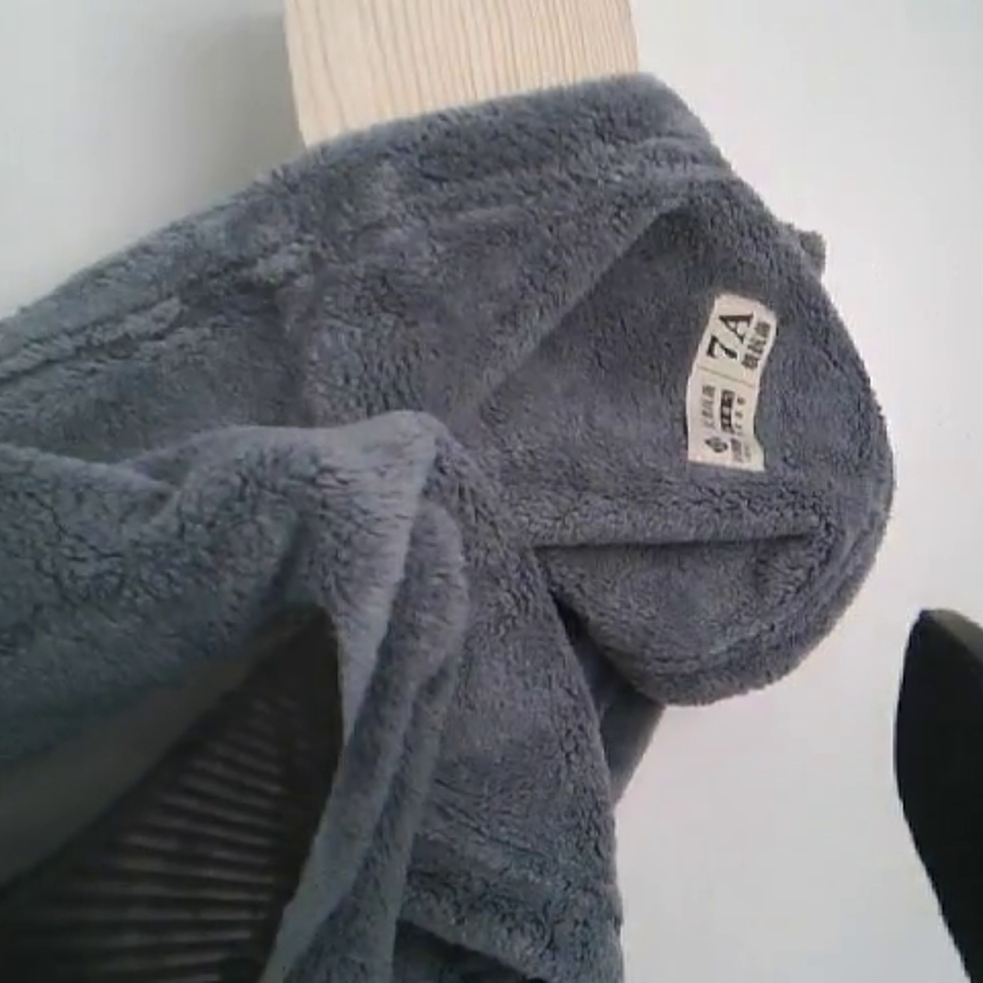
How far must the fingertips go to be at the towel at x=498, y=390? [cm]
Approximately 13.9 cm.
